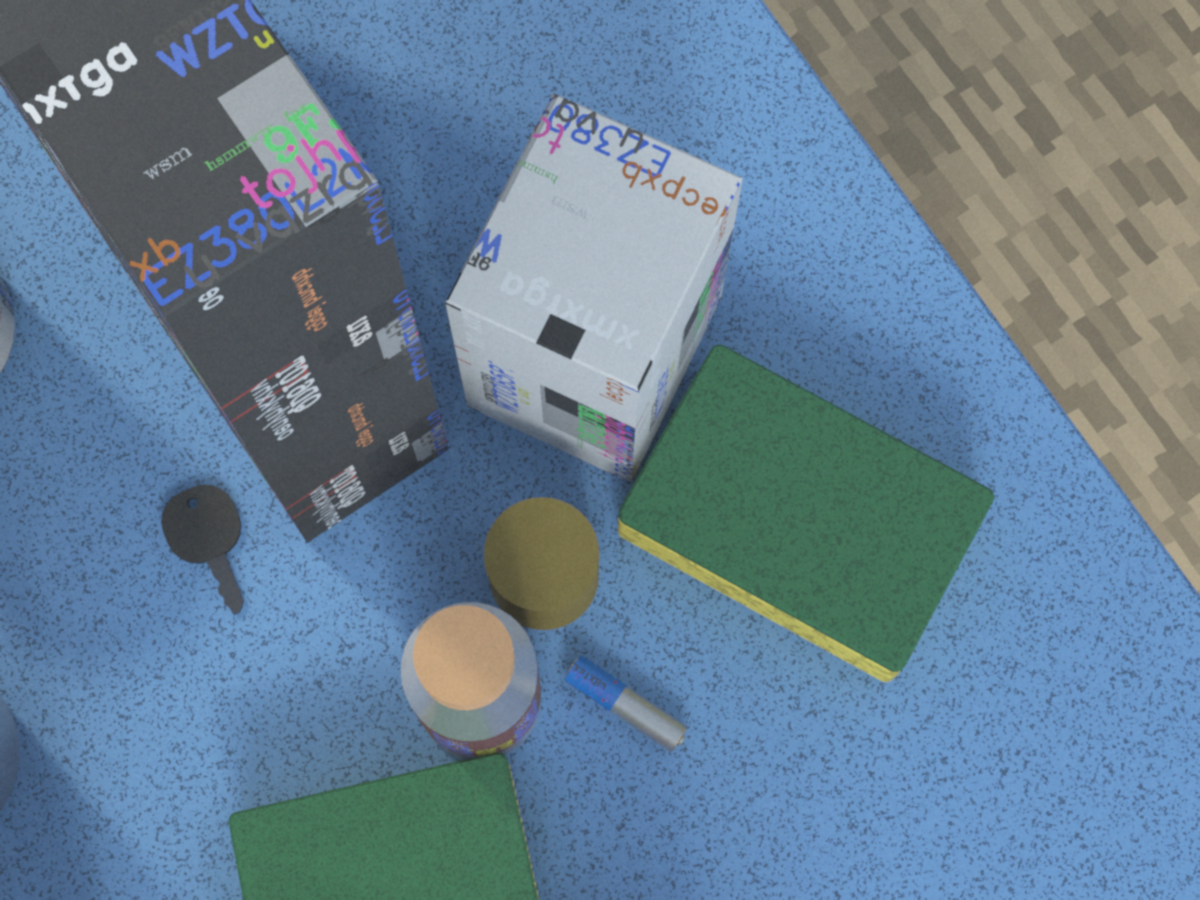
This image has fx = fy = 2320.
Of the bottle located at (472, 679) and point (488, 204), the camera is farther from point (488, 204).
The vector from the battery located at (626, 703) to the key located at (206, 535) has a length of sixteen centimetres.
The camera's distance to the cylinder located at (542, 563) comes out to seventy-six centimetres.
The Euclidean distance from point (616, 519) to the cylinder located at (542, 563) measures five centimetres.
